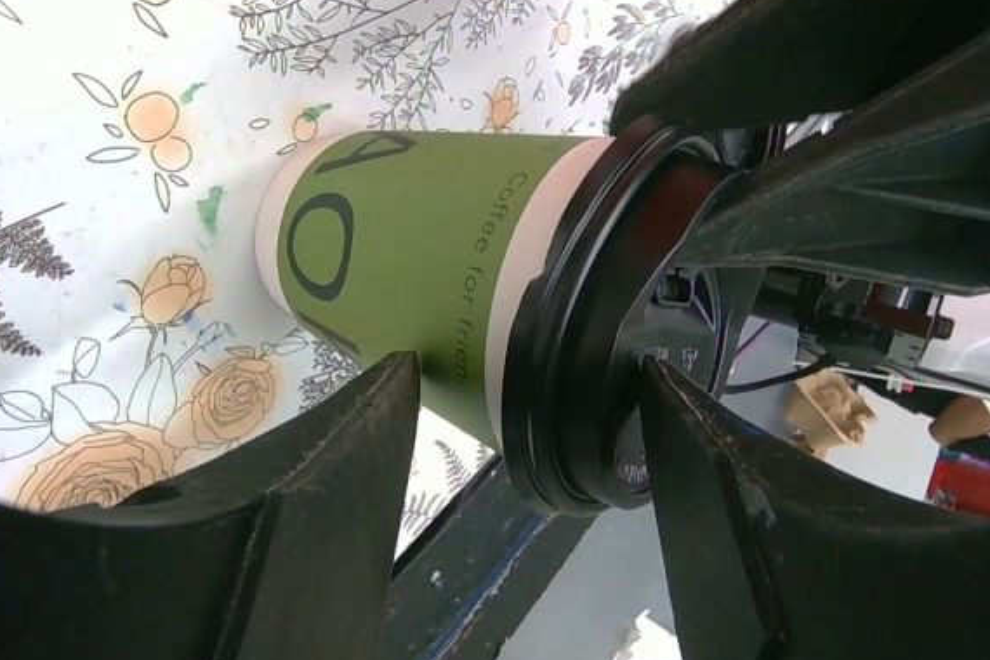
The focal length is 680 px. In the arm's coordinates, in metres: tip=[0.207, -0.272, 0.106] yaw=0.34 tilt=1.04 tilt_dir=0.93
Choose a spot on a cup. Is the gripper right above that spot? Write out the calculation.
Cup: at (409, 273)
Spot straight below the gripper: (286, 284)
Gap right in the image: about -0.011 m, after correcting for the viewing angle (in raw pixels, the point is right of the landing spot)
Gap up in the image: about 0.021 m
Image right, in the arm's axes = (cos(yaw), sin(yaw)) = (cos(0.34), sin(0.34)) = (0.943, 0.333)
Image up, in the arm's axes = (-sin(yaw), cos(yaw)) = (-0.333, 0.943)
Move = gap right * image right + gap up * image up = -0.011 * (0.943, 0.333) + 0.021 * (-0.333, 0.943) = (-0.017, 0.016) m
Target = tip + move = (0.207, -0.272) + (-0.017, 0.016) = (0.190, -0.256) m
Distance to move = sqrt((-0.017)^2 + 0.016^2) = 0.023 m
Lined up (within 0.02 m)? 0.023 >= 0.02, so no
